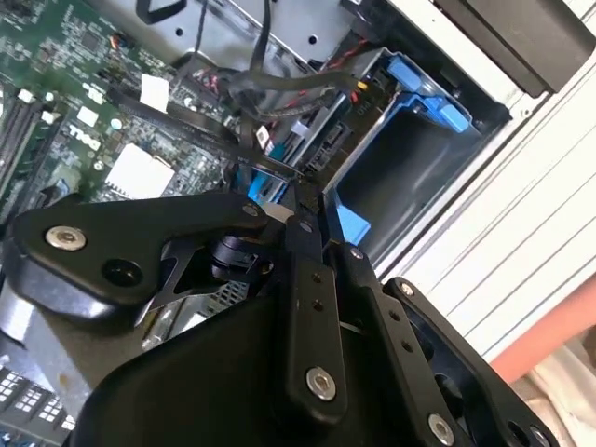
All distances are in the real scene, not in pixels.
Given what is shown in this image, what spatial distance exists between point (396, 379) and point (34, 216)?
0.077 metres

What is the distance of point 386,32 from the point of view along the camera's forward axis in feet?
0.598

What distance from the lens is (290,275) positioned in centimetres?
9.0

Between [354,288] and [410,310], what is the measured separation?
0.061 feet

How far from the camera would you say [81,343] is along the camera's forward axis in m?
0.063

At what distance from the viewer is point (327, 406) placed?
0.061 m

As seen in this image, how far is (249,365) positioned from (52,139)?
0.323m

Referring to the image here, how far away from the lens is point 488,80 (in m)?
0.164

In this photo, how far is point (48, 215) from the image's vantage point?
7.1 centimetres

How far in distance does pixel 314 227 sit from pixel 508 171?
316 millimetres

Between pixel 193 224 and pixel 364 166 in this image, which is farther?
pixel 364 166

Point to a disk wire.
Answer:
(234, 141)

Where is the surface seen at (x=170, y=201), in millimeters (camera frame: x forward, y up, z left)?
(95, 6, 33)

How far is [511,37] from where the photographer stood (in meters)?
0.156

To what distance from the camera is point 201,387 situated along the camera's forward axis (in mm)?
61

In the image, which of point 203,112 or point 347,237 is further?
point 203,112

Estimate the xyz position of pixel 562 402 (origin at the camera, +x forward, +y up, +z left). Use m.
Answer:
(0.569, -0.281, -0.415)

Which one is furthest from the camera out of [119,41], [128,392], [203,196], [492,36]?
[119,41]
